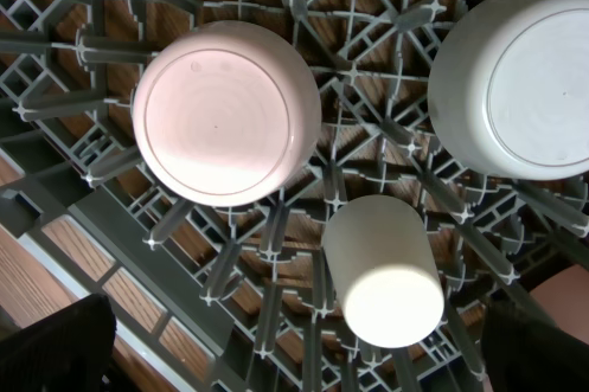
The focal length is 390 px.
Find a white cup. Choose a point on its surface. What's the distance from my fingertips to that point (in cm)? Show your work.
Where the fingertips would meet: pixel (296, 315), depth ≈ 9.5 cm
White cup: pixel (378, 255), depth ≈ 21.6 cm
Ahead = object depth - fingertip depth = 21.6 - 9.5 = 12.1 cm
Right of the fingertips ≈ 4.5 cm
Down from the fingertips ≈ 0.9 cm
Straight-line distance = √(ahead² + right² + down²) = √(12.1² + 4.5² + 0.9²) = 12.9 cm
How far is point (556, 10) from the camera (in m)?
0.188
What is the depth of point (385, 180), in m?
0.297
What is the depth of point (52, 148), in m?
0.299
